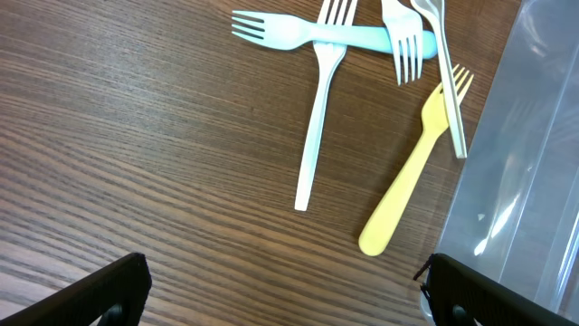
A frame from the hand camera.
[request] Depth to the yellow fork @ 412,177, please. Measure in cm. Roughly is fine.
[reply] 22
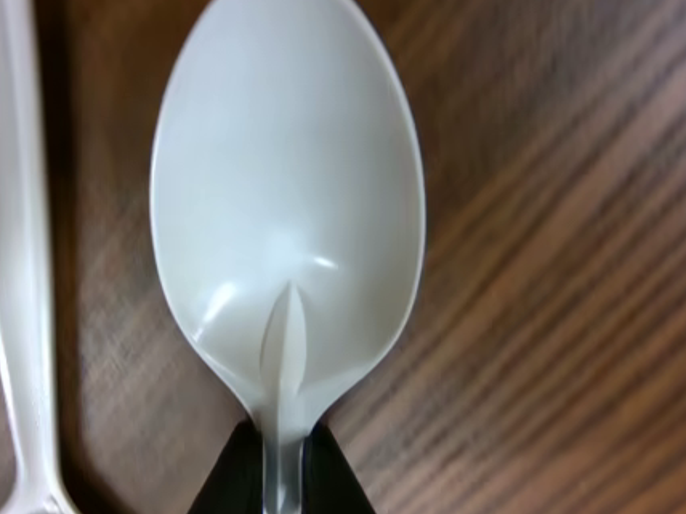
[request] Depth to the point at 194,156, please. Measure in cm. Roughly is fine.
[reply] 7
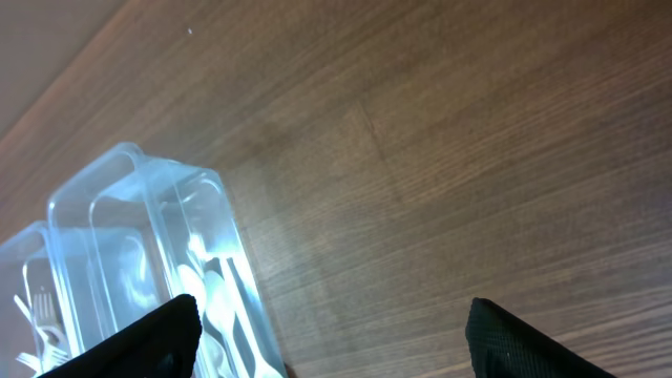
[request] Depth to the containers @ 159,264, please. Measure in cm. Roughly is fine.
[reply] 38
